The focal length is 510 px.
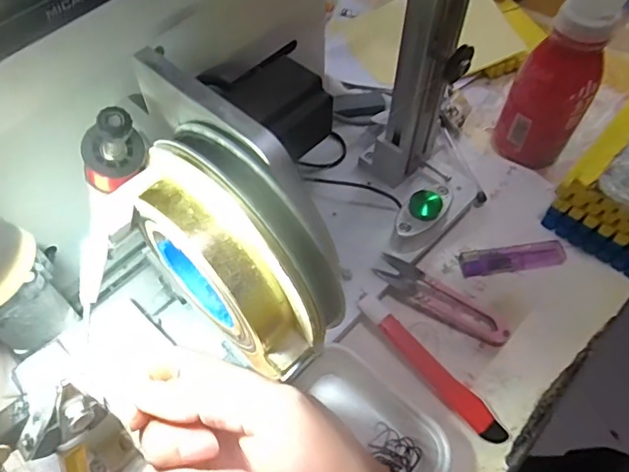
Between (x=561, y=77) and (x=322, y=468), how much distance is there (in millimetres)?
341

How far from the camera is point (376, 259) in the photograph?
397 mm

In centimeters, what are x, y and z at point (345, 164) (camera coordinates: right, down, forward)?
(2.6, -6.4, 45.6)

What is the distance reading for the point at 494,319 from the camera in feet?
1.319

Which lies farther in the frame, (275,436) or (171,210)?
(275,436)

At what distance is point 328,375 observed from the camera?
1.192ft

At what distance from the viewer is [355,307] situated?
0.376m

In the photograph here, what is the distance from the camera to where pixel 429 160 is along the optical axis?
463 millimetres

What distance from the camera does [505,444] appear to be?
1.148 ft

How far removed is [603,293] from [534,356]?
0.269 ft

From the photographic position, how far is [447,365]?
1.245ft

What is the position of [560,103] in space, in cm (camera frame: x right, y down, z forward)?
(19.2, -10.5, 42.3)

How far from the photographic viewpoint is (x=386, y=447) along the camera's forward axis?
13.53 inches

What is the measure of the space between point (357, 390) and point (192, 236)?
20.8 cm

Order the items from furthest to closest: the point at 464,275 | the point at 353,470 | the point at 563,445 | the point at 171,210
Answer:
1. the point at 563,445
2. the point at 464,275
3. the point at 353,470
4. the point at 171,210

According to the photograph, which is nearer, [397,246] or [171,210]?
[171,210]

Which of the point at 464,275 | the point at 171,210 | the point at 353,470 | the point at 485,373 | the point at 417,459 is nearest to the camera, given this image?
the point at 171,210

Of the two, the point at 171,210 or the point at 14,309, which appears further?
the point at 14,309

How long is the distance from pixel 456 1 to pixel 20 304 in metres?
0.315

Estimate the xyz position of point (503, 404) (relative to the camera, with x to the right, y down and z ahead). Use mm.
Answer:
(126, 113, 364)

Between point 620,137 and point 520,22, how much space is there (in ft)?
0.715

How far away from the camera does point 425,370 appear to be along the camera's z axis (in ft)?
1.194

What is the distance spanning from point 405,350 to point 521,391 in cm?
8.2
